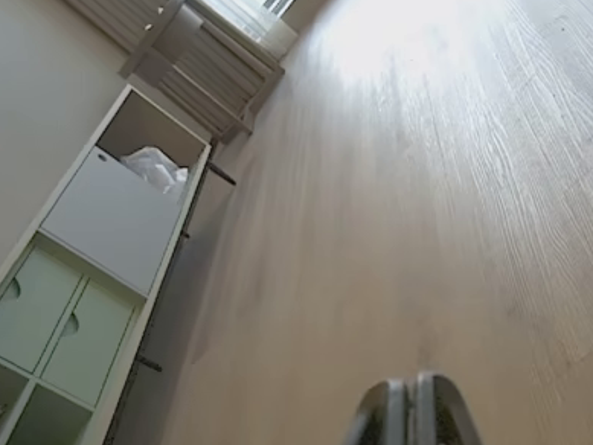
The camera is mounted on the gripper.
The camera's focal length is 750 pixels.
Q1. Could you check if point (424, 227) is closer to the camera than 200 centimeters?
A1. Yes

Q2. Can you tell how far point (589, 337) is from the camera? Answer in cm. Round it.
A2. Close to 77 centimeters.

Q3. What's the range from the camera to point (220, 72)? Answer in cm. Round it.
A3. Its depth is about 320 centimeters.

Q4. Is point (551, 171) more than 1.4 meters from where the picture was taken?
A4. No

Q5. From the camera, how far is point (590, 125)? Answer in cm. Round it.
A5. I'd estimate 102 centimeters.

